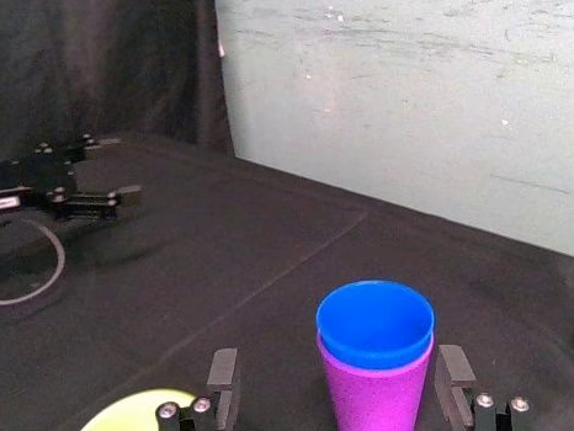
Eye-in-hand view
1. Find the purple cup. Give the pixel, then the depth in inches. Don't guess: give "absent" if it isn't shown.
column 373, row 404, 10 in
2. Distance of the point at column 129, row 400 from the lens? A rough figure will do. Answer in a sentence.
The camera is separated from the point at column 129, row 400 by 9 in.
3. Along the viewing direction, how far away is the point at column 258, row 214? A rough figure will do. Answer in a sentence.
The depth of the point at column 258, row 214 is 23 in.
